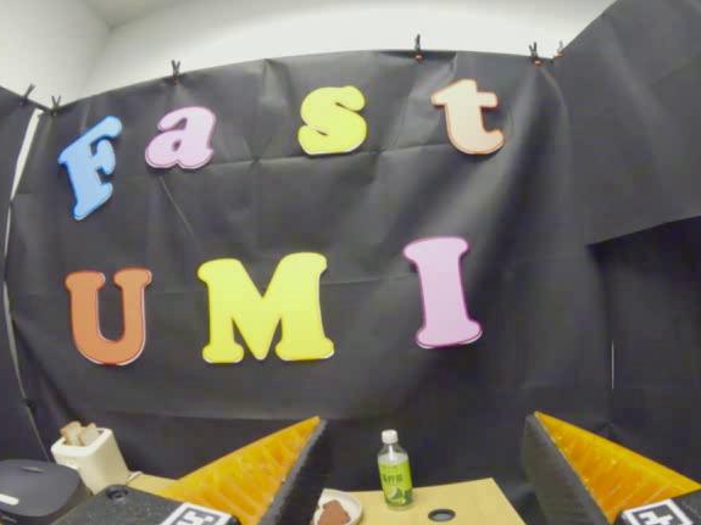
- what depth is the spot at [435, 102] at
Use centimeters.
- around 107.4 cm
- What's the 3D distance the spot at [699, 357] to the spot at [157, 88] in centimeters?
- around 174.8 cm
- Is the spot at [240, 117] in front of the spot at [400, 5], as seen from the camera?
- yes
